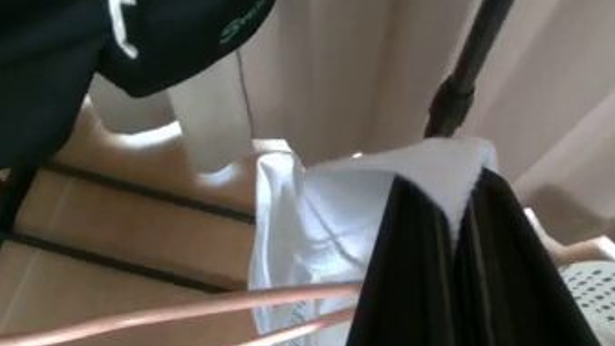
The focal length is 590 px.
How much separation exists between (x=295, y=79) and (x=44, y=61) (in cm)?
48.0

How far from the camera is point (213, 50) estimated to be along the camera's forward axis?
75.1 centimetres

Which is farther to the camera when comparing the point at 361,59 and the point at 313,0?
the point at 361,59

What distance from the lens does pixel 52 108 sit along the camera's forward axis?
0.650 metres

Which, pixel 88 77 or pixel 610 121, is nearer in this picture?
pixel 88 77

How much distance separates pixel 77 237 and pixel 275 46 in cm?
65.2

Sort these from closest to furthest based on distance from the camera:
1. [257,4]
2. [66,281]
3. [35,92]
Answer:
[35,92] → [257,4] → [66,281]

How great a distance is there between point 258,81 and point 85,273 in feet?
1.847

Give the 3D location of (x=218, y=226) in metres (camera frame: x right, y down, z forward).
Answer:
(-0.190, 0.119, 1.358)

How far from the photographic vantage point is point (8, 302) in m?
1.279

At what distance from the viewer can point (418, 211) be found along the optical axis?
0.114 meters

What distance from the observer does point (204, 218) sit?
1364 millimetres

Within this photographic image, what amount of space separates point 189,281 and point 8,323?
0.346 m

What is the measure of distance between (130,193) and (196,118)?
33.6cm

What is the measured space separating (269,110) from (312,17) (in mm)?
419

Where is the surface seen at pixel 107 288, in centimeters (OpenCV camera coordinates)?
(-40.7, 24.1, 129.8)

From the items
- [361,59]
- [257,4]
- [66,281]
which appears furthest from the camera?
[66,281]

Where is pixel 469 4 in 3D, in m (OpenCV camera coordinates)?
(0.202, -0.210, 0.727)

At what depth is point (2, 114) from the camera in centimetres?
61.8

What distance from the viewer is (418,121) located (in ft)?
3.374

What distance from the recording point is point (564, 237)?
1.337 m

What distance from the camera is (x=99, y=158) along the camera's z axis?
4.635 ft
